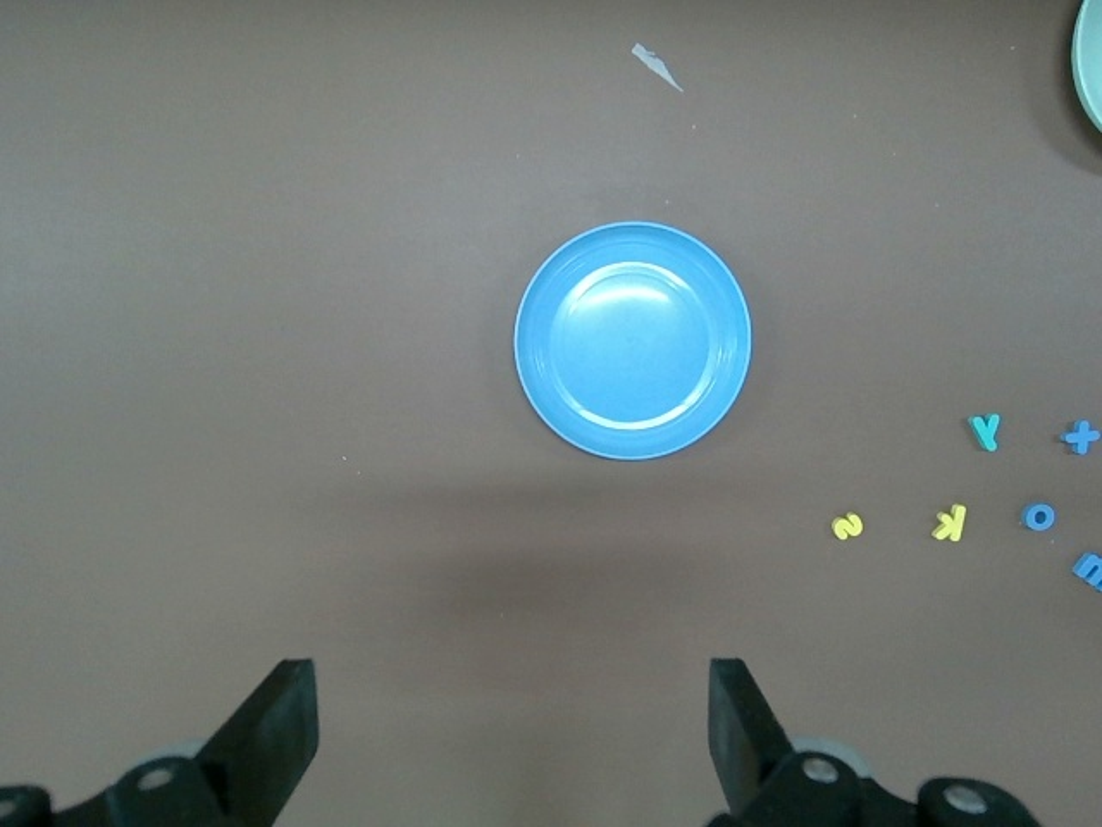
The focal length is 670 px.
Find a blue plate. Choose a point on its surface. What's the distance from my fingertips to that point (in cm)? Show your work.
Where the fingertips would meet: pixel (514, 673), depth ≈ 16.4 cm
Blue plate: pixel (632, 317), depth ≈ 57.0 cm
Ahead = object depth − fingertip depth = 57.0 − 16.4 = 40.6 cm
Right of the fingertips ≈ 7.5 cm
Down from the fingertips ≈ -15.0 cm
Distance = √(ahead² + right² + down²) = √(40.6² + 7.5² + (-15.0)²) = 43.9 cm
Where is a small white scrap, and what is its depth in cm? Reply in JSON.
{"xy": [651, 61], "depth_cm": 55.0}
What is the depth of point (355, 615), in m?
0.61
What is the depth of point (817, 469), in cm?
59.2
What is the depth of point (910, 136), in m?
0.56
